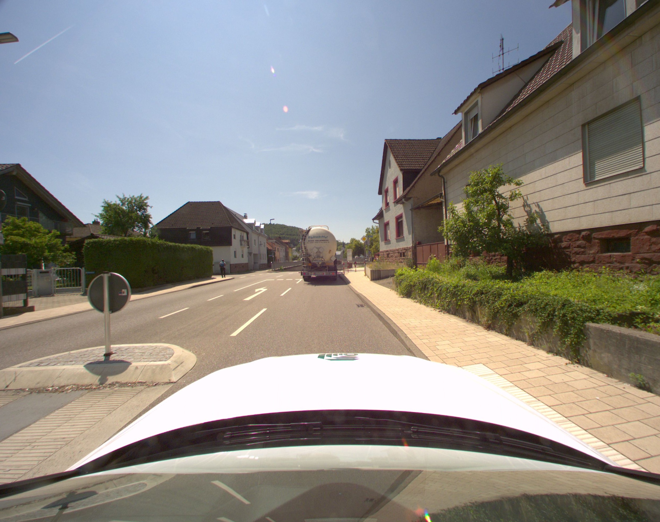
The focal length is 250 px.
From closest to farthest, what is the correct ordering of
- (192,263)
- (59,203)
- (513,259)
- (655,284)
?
1. (655,284)
2. (513,259)
3. (192,263)
4. (59,203)

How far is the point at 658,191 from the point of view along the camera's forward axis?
4.36 m

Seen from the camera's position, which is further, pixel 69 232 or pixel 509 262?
pixel 69 232

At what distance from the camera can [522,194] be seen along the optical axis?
283 inches

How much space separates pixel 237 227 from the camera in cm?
3919

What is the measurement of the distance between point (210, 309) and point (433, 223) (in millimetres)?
13502

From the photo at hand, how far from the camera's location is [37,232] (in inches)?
553

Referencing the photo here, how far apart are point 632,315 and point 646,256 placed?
2566 millimetres

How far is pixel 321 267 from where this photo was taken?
1896 cm

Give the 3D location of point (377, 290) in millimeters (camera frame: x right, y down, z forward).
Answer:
(1870, 1337, 10709)

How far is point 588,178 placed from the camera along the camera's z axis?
5523 mm

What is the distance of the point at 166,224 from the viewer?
35.6 m

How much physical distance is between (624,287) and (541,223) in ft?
10.4

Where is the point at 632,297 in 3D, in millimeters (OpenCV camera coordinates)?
(4538, 569, 3757)

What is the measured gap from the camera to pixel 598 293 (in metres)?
3.99

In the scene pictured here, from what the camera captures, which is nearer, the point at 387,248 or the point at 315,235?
the point at 315,235

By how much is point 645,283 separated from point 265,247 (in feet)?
198

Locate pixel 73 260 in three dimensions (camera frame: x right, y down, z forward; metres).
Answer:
(-15.61, 0.09, 14.74)

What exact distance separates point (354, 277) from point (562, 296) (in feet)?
52.4

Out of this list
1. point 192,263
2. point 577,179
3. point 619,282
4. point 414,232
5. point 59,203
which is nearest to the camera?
point 619,282

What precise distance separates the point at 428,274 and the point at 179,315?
7974mm

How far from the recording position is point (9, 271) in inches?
296

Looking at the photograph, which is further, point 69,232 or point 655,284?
point 69,232
